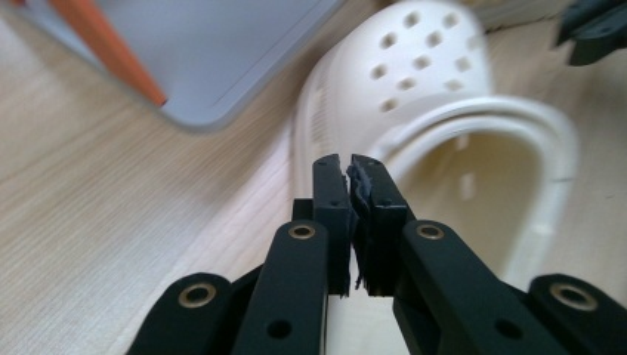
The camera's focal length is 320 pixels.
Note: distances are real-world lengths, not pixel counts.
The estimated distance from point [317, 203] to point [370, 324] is 123 mm.
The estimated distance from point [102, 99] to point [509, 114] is 223 mm.
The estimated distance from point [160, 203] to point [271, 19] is 149 mm.
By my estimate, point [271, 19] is 231 mm from the camera.
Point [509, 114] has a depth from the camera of 149 mm.
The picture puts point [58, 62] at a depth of 194 mm.
